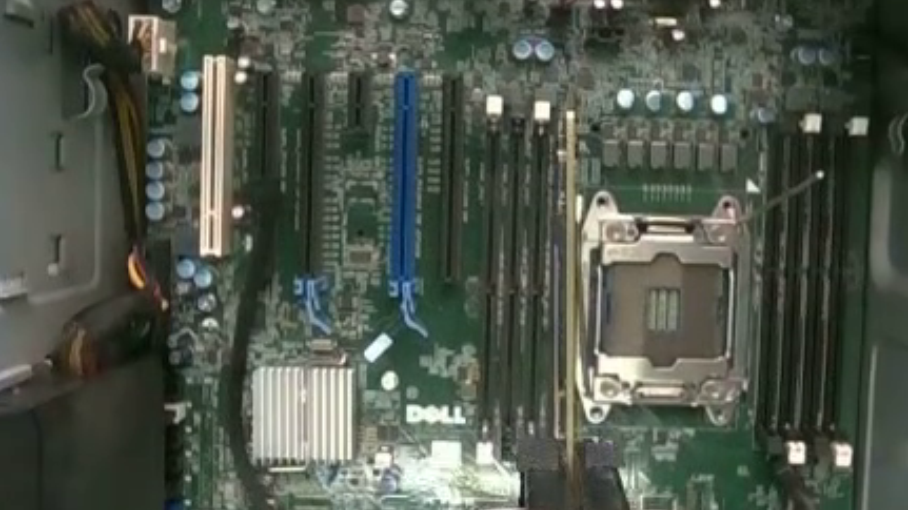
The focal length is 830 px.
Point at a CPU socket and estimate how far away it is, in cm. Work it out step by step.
Pixel: (664, 277)
Opposite edges: (662, 404), (665, 215)
Size in the image = sqrt((665 - 662)**2 + (404 - 215)**2) = 189 px
True size ~ 8.4 cm
Depth = focal length * true size / size in the image = 830 * 8.4 / 189 = 36.9 cm
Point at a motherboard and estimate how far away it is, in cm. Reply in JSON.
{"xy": [500, 154], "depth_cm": 36.6}
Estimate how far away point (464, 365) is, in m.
0.372
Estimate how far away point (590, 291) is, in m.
0.369
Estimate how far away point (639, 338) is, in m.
0.369
